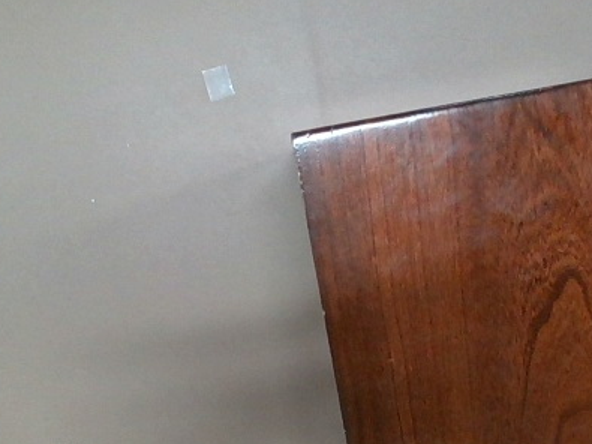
**Question:** From where this photo was taken, how far away is pixel column 51, row 339? Give it in mm.
**Answer:** 570

**Question:** So how far away from us is pixel column 42, row 15 in this picture? Give it in mm.
**Answer:** 549

**Question:** Give me the depth of pixel column 480, row 203. Give it in mm.
**Answer:** 357

**Question:** How far away does pixel column 451, row 218 sit from the point where this was shot? Give it in mm.
**Answer:** 357

